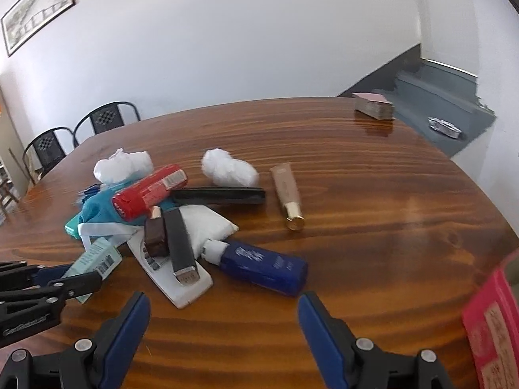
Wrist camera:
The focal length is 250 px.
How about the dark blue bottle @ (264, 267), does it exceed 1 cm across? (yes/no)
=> Yes
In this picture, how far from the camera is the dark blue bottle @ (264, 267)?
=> I'd estimate 18.1 cm.
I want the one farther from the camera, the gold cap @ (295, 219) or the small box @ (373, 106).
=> The small box is the farther one.
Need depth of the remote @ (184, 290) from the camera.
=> Estimated at 18.5 cm.
